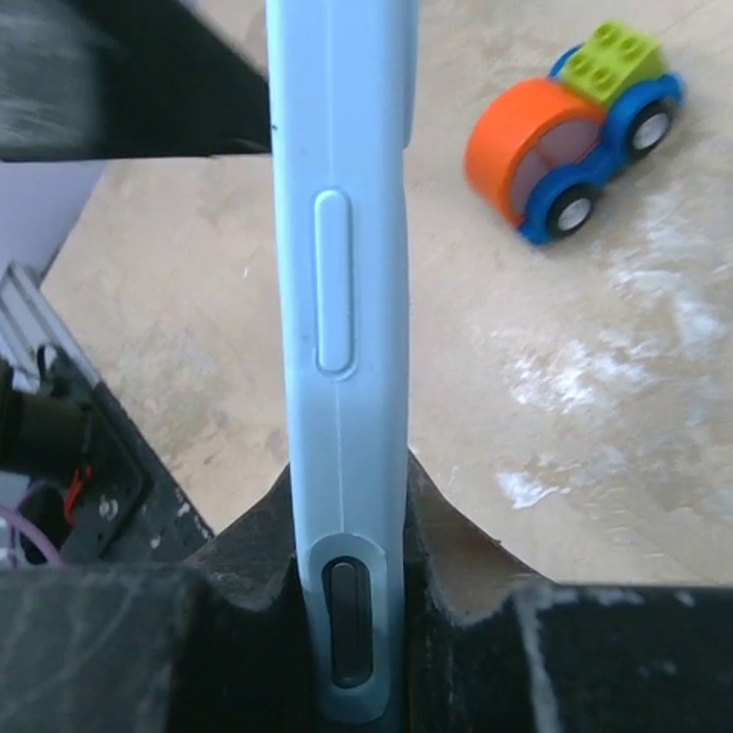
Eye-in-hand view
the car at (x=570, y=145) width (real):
6 centimeters.
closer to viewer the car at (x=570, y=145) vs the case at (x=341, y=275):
The case.
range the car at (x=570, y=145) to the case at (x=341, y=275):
27 centimeters.
